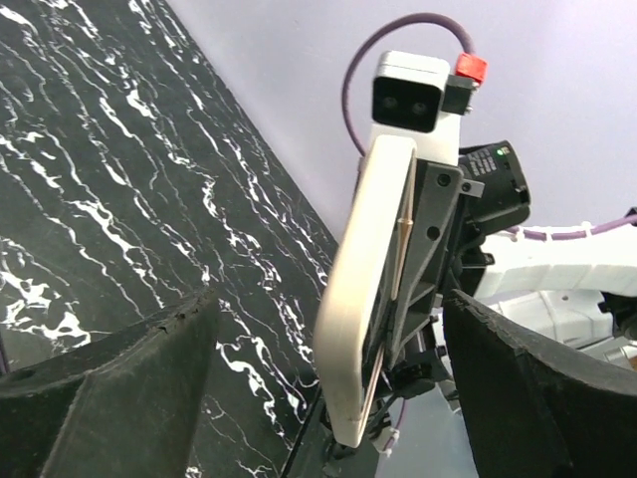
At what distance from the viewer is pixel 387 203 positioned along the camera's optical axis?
0.361 ft

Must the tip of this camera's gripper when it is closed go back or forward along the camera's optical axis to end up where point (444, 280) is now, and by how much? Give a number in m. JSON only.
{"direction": "forward", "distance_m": 0.141}

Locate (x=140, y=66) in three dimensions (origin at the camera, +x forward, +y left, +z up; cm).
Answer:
(57.4, 23.3, 22.7)

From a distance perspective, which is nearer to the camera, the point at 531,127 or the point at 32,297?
the point at 32,297

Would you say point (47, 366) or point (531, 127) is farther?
point (531, 127)

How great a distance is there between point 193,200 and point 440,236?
36.2cm

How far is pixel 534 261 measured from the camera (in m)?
0.390

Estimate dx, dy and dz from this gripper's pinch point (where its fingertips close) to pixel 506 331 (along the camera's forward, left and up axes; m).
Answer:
(-0.051, -0.040, -0.002)

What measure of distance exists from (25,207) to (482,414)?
38.4 cm

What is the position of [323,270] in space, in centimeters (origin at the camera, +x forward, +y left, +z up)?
(70.3, -1.0, -5.1)

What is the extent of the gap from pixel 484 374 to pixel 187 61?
696mm

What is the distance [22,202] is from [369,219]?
1.172 ft

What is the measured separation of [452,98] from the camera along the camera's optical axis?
254 mm

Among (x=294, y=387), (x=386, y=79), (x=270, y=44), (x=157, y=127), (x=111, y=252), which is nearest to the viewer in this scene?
(x=386, y=79)

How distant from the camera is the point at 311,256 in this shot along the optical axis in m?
0.692

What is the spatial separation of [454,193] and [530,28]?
1.702 ft

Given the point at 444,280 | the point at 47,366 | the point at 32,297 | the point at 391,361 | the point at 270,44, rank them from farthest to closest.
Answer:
the point at 270,44
the point at 32,297
the point at 444,280
the point at 391,361
the point at 47,366

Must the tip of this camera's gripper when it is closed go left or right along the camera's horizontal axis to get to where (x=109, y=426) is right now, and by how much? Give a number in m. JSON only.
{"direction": "left", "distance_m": 0.041}

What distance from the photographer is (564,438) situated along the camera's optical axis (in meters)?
0.066

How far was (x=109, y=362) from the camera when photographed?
8.2 cm

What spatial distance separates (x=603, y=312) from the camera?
447 mm

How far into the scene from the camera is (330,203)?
2.639ft

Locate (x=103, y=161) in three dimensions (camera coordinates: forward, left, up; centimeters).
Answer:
(44.6, 21.9, 7.8)

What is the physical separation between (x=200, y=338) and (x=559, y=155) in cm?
70.4

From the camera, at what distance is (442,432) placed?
750 millimetres

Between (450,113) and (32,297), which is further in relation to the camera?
(32,297)

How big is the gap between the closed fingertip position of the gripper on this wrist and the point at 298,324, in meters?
0.441
